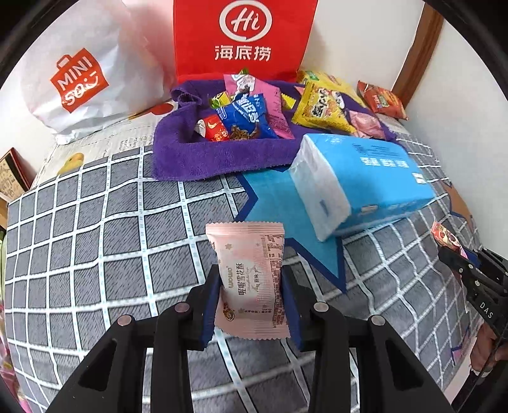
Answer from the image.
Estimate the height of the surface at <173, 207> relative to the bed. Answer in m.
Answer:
Its height is 0.000 m.
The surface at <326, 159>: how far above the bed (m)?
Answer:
Its height is 0.056 m.
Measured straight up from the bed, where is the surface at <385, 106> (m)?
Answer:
It's 0.028 m up.
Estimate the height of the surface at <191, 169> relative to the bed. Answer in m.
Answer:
Its height is 0.020 m.
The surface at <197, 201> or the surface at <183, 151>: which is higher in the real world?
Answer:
It's the surface at <183, 151>.
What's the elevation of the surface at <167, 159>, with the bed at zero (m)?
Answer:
Its height is 0.022 m.
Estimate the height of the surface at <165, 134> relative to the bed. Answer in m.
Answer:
Its height is 0.037 m.
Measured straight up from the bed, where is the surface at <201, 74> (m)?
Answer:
Its height is 0.044 m.
